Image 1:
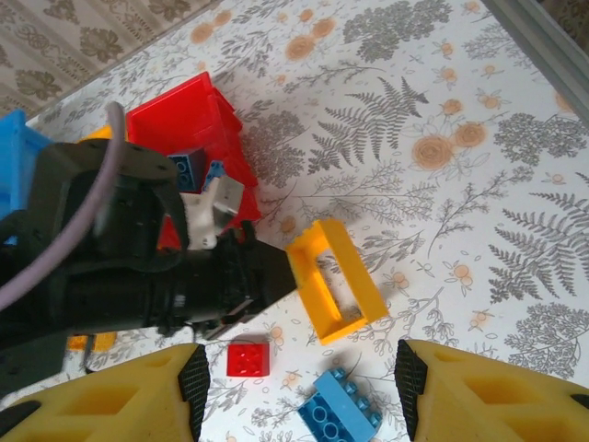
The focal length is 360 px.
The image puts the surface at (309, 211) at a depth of 41 cm.
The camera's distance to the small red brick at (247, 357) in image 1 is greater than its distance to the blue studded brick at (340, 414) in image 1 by 6 cm.
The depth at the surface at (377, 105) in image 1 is 42 cm.
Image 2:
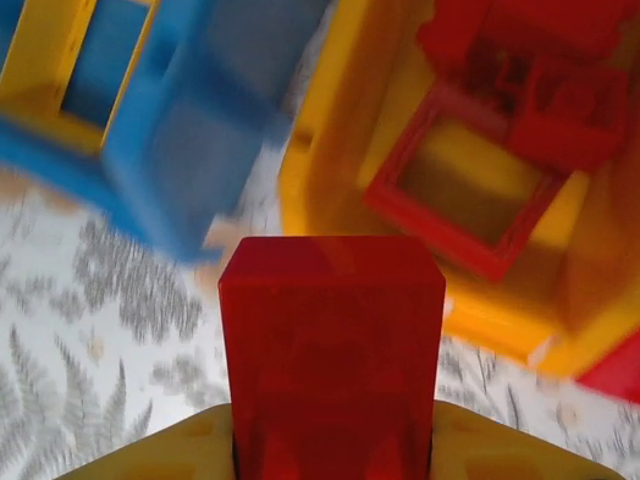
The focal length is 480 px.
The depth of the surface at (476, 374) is 22 cm.
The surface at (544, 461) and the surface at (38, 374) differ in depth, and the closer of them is the surface at (544, 461).
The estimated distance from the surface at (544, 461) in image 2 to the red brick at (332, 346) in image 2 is 3 cm.
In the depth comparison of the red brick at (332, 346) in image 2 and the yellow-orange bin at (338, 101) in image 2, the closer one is the red brick.
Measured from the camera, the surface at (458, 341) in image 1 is 32 cm away.
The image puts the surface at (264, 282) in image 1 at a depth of 29 cm.
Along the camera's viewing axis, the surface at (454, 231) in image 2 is 19 cm out.
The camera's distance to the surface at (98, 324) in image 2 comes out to 26 cm.
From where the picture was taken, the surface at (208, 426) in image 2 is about 8 cm away.
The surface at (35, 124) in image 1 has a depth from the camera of 63 cm.
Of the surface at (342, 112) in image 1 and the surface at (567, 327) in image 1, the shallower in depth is the surface at (567, 327) in image 1.
